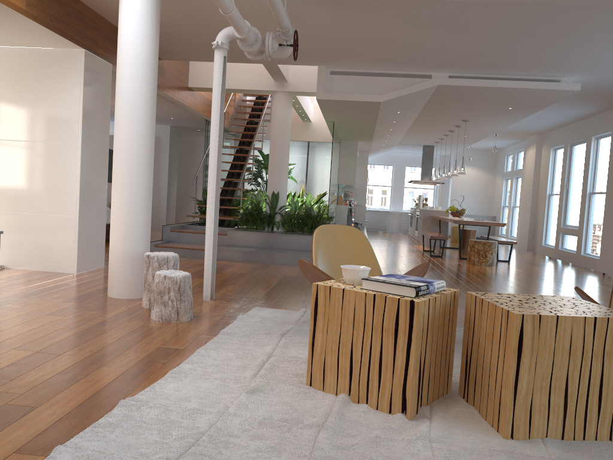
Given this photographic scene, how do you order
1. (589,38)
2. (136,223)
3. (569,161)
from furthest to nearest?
(569,161) > (589,38) > (136,223)

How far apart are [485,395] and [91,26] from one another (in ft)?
16.8

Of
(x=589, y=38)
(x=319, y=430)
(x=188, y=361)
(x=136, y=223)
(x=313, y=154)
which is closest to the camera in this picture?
(x=319, y=430)

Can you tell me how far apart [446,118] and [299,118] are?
4067 millimetres

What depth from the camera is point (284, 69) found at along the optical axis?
7.87 metres

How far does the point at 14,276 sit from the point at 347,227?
3.33 meters

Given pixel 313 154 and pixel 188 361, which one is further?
pixel 313 154

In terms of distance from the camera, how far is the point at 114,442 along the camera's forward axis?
191 cm

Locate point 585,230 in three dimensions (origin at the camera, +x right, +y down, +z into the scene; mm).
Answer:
(5047, 5, 9615)

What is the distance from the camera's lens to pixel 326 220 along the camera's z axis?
8.66 meters

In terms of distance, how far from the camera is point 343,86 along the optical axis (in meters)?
7.27

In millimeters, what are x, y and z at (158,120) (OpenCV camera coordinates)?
(-3111, -2294, 11146)

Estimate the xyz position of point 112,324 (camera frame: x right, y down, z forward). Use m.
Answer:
(-1.29, 0.63, 3.54)

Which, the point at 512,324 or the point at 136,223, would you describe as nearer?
the point at 512,324

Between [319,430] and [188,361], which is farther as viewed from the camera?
[188,361]

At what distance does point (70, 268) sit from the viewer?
547cm

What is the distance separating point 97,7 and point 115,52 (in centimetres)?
67

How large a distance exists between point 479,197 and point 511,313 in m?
14.8

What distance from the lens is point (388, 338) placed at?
232 cm

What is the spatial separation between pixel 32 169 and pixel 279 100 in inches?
159

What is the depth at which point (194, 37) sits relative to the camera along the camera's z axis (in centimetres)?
619

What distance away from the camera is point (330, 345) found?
98.4 inches

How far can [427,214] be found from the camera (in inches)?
476
